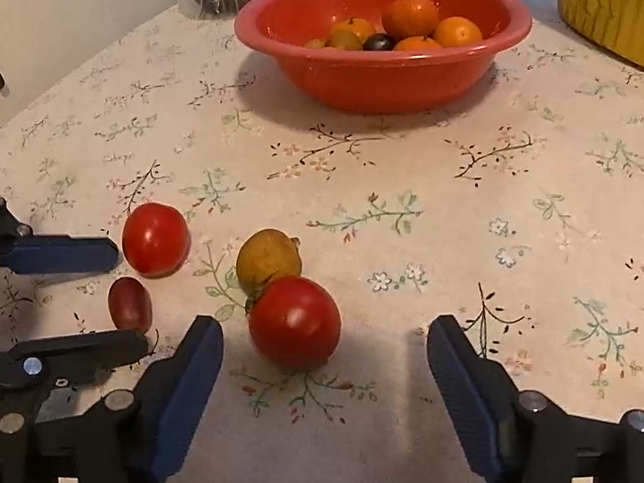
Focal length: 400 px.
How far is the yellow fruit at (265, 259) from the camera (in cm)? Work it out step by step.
True size ≈ 2.7 cm
Opposite edges: (237, 274), (298, 244)
Size in pixels = √((298 - 237)² + (274 - 244)²) = 68 px
Depth = focal length × true size / size in pixels = 400 × 2.7 / 68 = 15.9 cm
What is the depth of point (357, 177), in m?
0.203
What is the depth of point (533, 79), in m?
0.250
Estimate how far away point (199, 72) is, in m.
0.316
